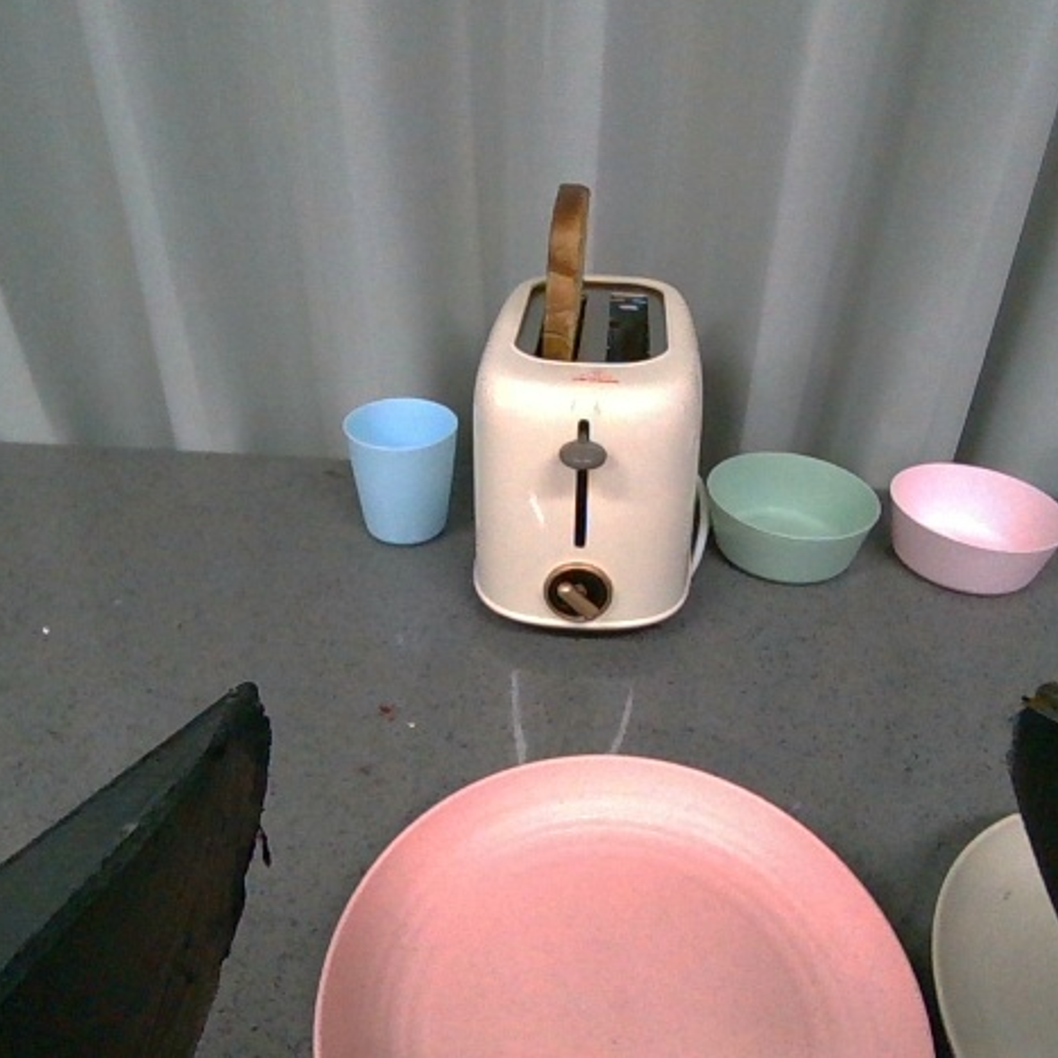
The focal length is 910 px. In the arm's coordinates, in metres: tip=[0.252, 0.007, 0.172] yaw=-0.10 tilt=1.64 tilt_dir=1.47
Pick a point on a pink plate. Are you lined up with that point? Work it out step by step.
Pink plate: pixel (615, 925)
Going straight down, the gripper lands: below the image
Offset right in the image ≈ 0.025 m
Offset up in the image ≈ 0.196 m
Image right, in the arm's axes = (cos(yaw), sin(yaw)) = (cos(-0.10), sin(-0.10)) = (0.995, -0.100)
Image up, in the arm's axes = (-sin(yaw), cos(yaw)) = (0.100, 0.995)
Move = offset right × image right + offset up × image up = 0.025 × (0.995, -0.100) + 0.196 × (0.100, 0.995) = (0.044, 0.193) m
Target = tip + move = (0.252, 0.007) + (0.044, 0.193) = (0.296, 0.200) m
Length of the move = √(0.044² + 0.193²) = 0.198 m
Lined up (within 0.02 m)? 0.198 ≥ 0.02, so no
